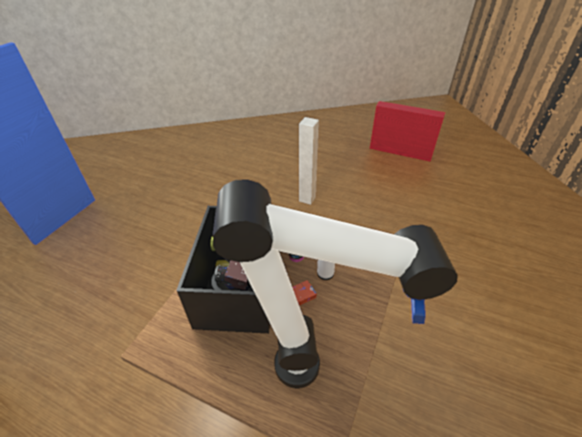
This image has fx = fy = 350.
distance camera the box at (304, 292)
1.25 meters
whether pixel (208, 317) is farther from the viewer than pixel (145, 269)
nope
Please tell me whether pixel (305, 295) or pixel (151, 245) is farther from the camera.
pixel (151, 245)
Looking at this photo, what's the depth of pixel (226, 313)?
1.09 meters
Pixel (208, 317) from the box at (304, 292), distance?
0.34 meters
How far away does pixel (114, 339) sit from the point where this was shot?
2.08 meters
